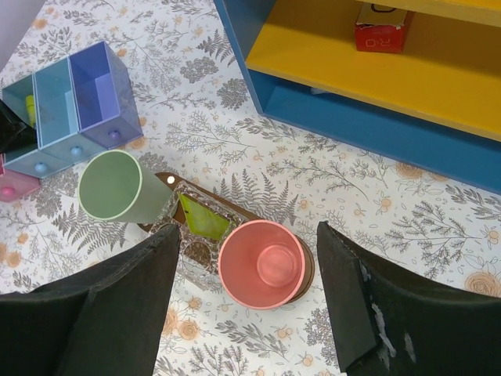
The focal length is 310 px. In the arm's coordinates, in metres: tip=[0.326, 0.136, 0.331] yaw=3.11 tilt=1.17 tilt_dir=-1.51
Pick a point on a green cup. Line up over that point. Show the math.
Green cup: at (119, 191)
Going straight down, the gripper lands at: (295, 263)
Offset right in the picture ≈ -0.240 m
Offset up in the picture ≈ 0.098 m
Picture right, in the arm's axes = (cos(yaw), sin(yaw)) = (cos(3.11), sin(3.11)) = (-1.000, 0.032)
Picture up, in the arm's axes = (-sin(yaw), cos(yaw)) = (-0.032, -1.000)
Move = offset right · picture right + offset up · picture up = -0.240 · (-1.000, 0.032) + 0.098 · (-0.032, -1.000) = (0.237, -0.106) m
Goal = tip + move = (0.326, 0.136) + (0.237, -0.106) = (0.563, 0.030) m
Distance to move = √(0.237² + (-0.106)²) = 0.260 m
Lined up to begin with (within 0.02 m)? 0.260 ≥ 0.02, so no
